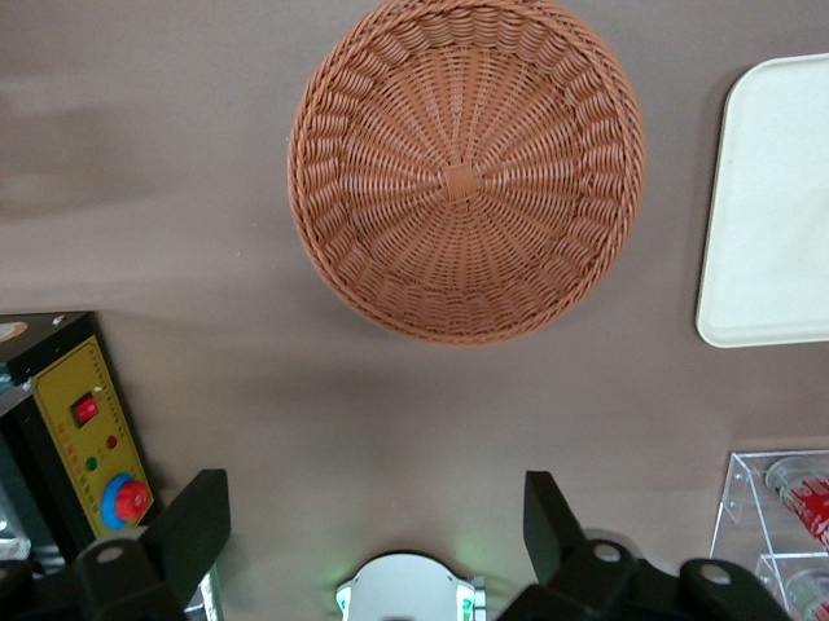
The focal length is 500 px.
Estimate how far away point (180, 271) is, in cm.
51.1
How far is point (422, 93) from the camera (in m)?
0.425
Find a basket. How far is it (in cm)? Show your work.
Location: (468, 149)
Endpoints: (289, 172), (643, 172)
Span in pixels = 643 - 289 = 354 px
Actual span ≈ 28.6 cm
Distance = focal length * actual span / span in pixels = 500 * 28.6 / 354 = 40.4 cm
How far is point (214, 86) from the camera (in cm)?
43.9
